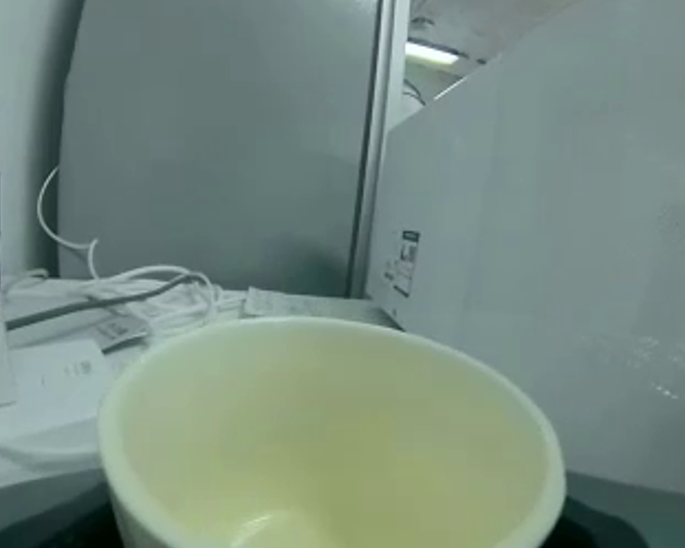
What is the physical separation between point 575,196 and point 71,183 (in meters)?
0.59

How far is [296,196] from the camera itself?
547mm

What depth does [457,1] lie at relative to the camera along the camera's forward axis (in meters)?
2.40

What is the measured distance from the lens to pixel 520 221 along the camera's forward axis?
0.658 feet

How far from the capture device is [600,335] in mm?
135

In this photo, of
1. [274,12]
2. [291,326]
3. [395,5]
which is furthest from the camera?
[395,5]

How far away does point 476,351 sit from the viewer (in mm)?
234

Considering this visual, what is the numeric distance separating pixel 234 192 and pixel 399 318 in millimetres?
324

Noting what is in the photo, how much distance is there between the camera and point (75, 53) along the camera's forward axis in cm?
37.1

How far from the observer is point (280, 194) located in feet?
1.76

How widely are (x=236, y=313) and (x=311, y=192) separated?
25.8cm

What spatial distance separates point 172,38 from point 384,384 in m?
0.58

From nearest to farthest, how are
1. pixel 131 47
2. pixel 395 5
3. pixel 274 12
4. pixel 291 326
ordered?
1. pixel 291 326
2. pixel 131 47
3. pixel 274 12
4. pixel 395 5

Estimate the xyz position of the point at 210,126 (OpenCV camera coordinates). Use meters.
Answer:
(-0.201, -0.231, 0.474)

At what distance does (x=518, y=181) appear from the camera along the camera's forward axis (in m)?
0.20

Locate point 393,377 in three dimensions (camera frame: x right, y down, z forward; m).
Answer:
(0.015, 0.031, 0.096)

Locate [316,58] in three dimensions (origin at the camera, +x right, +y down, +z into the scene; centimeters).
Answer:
(-4.2, -36.6, 51.4)

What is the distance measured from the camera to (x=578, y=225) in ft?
0.51

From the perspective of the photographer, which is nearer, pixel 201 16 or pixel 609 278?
pixel 609 278

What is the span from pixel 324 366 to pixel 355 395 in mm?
13

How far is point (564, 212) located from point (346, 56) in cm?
51.8

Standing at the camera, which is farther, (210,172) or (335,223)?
(335,223)

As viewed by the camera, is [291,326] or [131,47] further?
[131,47]
